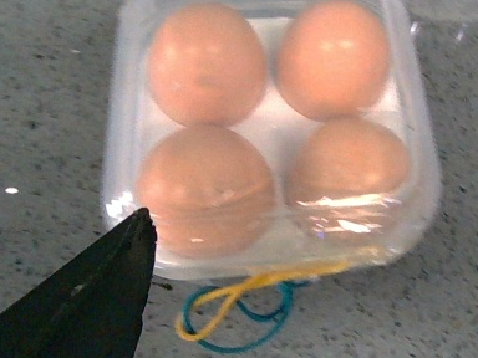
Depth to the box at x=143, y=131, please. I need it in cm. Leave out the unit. 14.5
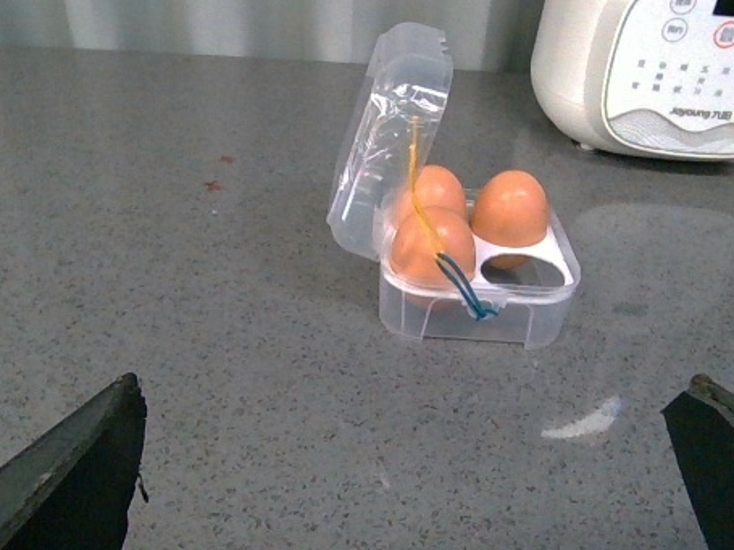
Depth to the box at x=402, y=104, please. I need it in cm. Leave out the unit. 27.9
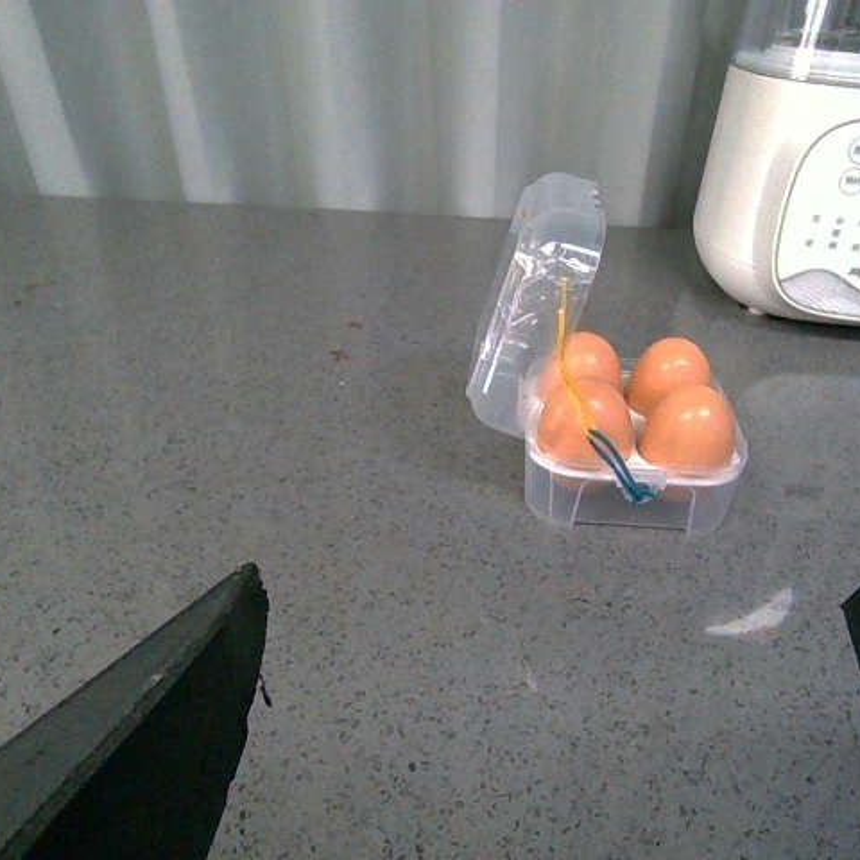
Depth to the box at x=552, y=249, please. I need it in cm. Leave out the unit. 27.7
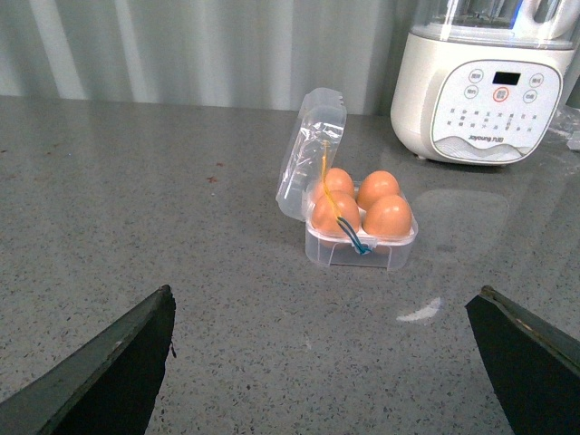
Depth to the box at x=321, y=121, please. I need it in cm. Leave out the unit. 27.9
